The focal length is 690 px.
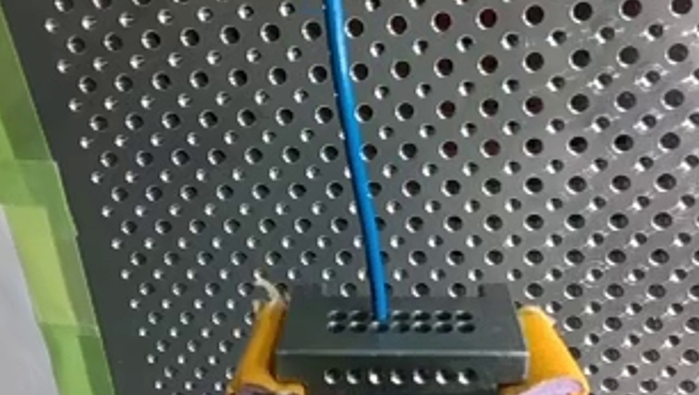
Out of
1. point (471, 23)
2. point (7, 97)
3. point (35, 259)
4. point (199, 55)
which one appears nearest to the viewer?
point (471, 23)

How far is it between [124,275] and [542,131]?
9.86 inches

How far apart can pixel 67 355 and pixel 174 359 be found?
0.238 ft

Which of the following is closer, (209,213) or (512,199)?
(512,199)

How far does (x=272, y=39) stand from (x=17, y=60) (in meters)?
0.135

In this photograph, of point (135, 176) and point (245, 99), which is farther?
point (135, 176)

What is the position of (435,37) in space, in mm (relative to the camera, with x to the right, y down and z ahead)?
(39, -72, 313)

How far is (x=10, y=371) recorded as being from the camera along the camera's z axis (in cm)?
46.6

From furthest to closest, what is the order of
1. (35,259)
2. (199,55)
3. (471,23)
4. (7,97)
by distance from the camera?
(35,259)
(7,97)
(199,55)
(471,23)

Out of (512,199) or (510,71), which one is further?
(512,199)

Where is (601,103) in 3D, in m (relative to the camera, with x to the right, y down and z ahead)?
(0.114, -0.043, 0.309)

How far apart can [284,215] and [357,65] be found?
0.298 feet

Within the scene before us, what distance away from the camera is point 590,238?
1.107ft

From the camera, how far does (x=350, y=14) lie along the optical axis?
316 millimetres

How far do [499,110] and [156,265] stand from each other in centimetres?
21.2

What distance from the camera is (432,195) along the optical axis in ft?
1.131

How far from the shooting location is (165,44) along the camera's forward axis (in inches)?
13.45

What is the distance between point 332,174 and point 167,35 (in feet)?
0.336

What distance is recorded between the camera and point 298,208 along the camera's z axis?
14.35 inches

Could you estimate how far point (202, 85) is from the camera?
0.349 meters

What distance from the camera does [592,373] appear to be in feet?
1.218

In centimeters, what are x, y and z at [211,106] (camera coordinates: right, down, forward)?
(-6.8, -4.5, 35.0)

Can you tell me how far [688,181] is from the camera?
31.4 centimetres
